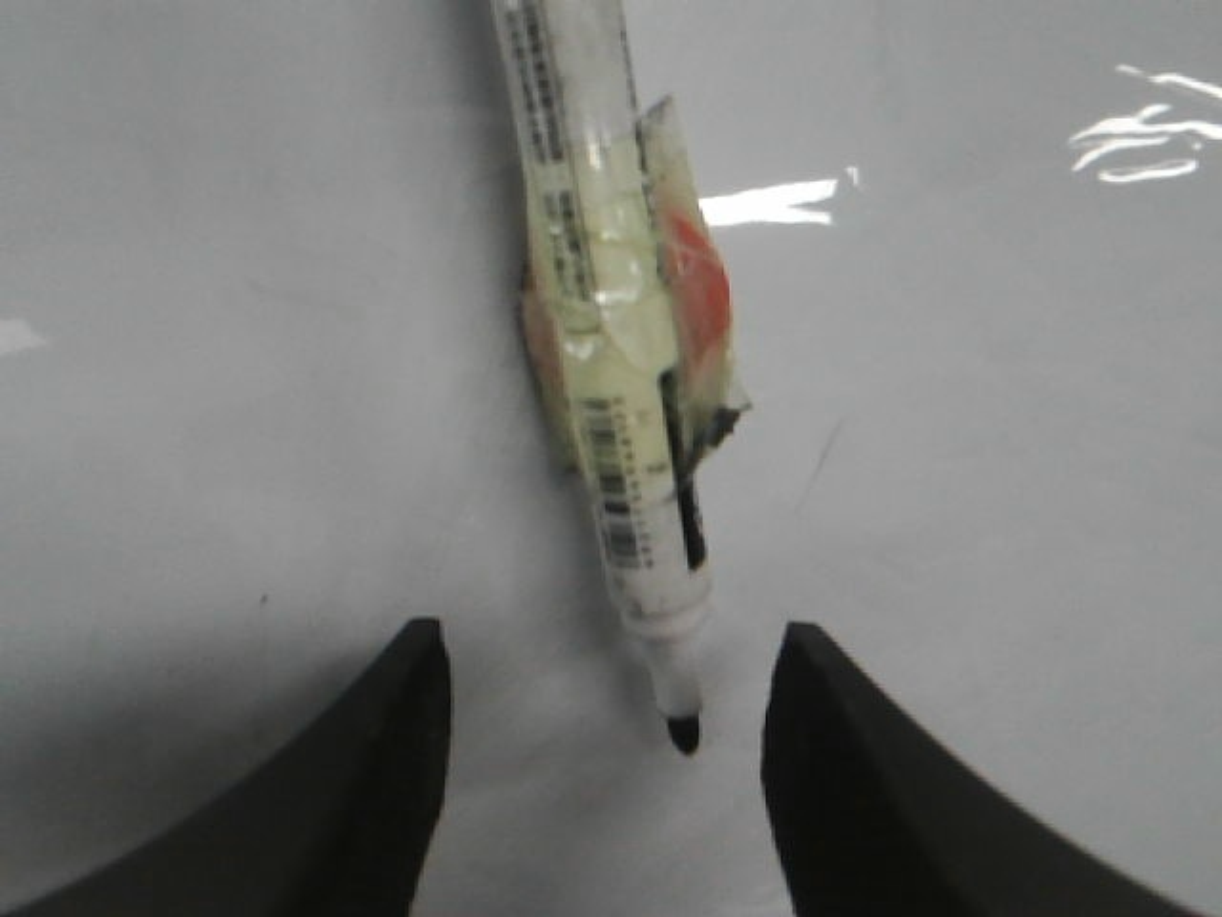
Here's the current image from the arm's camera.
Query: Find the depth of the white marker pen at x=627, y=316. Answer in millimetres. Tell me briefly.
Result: 114 mm, roughly.
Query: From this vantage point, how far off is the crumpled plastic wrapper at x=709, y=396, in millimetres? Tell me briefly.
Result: Looks like 129 mm.
